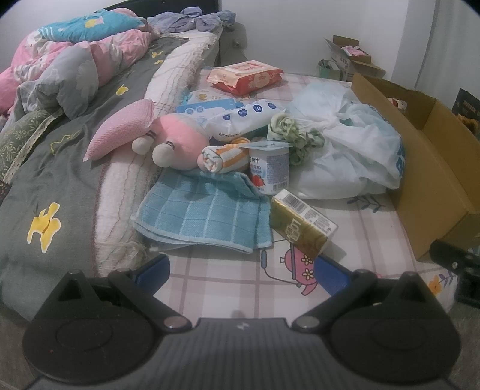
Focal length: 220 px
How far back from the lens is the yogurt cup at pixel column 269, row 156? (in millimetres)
264

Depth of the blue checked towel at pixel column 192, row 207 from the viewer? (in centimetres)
26.4

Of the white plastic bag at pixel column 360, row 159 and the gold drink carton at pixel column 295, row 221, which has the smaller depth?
gold drink carton

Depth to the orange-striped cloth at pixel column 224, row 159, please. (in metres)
0.251

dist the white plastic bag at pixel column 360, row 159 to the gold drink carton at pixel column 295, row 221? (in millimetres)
132

